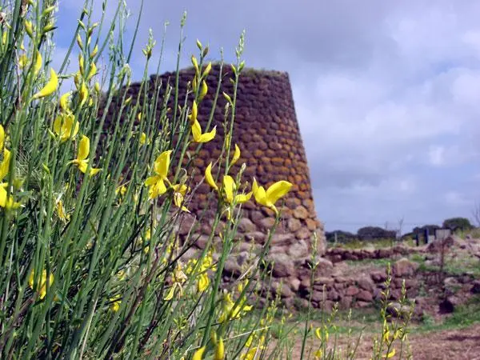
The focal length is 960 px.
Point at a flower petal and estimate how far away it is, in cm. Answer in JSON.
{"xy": [162, 163], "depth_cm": 57.3}
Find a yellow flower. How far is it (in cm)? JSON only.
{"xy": [159, 175], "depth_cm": 57.6}
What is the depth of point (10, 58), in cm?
58.3
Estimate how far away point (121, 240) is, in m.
0.596
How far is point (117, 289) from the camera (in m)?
0.613
